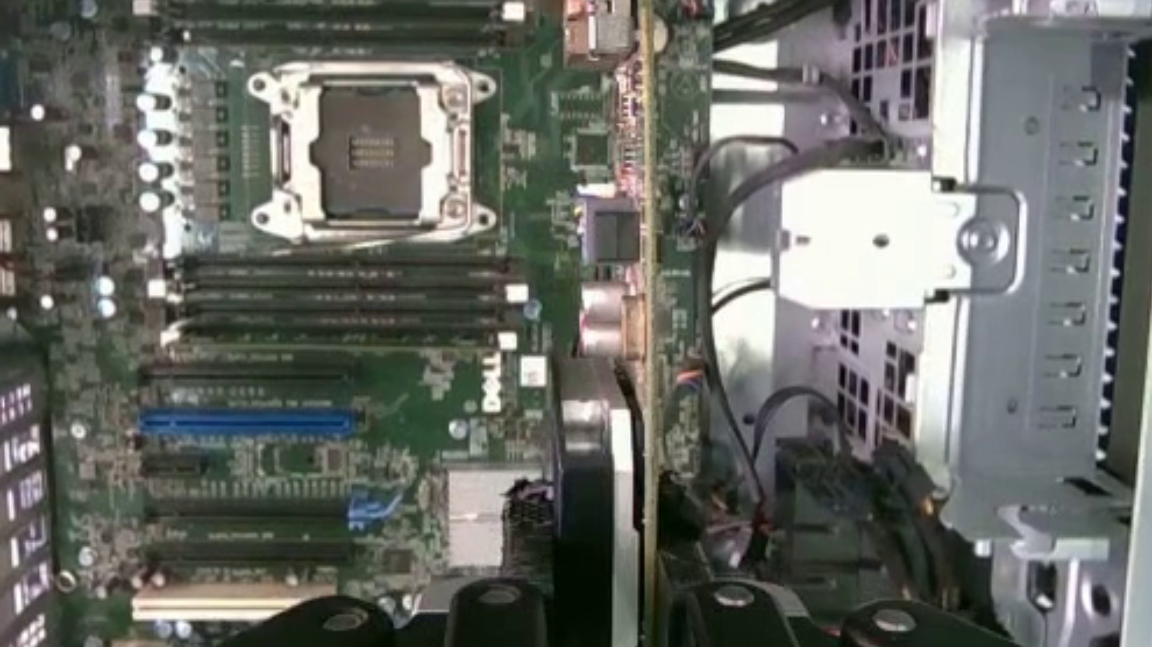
the motherboard @ x=336, y=198/the silver bracket @ x=873, y=238 closer to camera: the silver bracket
real length of the silver bracket @ x=873, y=238: 8.4 cm
point-to-point distance the motherboard @ x=336, y=198–the silver bracket @ x=873, y=238: 21.5 cm
the silver bracket @ x=873, y=238 width (real): 4.8 cm
